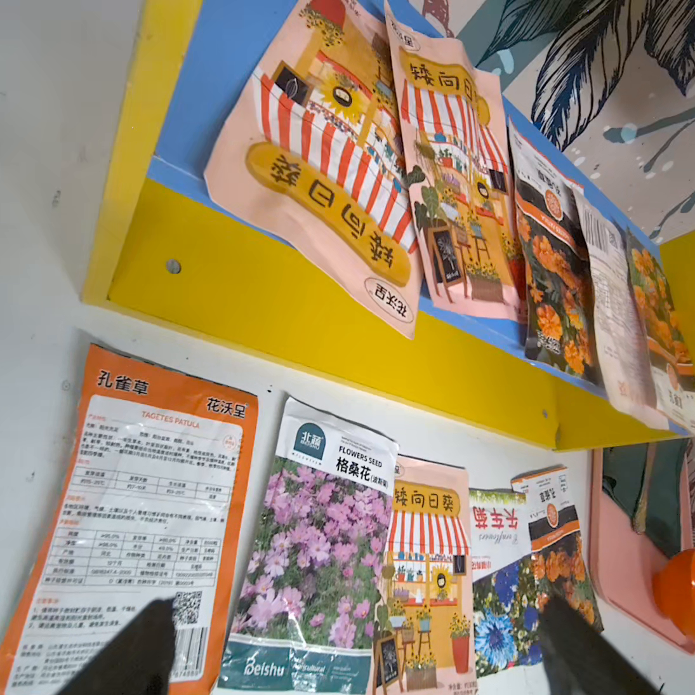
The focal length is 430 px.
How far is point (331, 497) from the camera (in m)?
0.32
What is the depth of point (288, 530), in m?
0.29
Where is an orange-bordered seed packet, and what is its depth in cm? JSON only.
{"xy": [143, 541], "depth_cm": 24.3}
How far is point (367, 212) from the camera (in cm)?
20.1
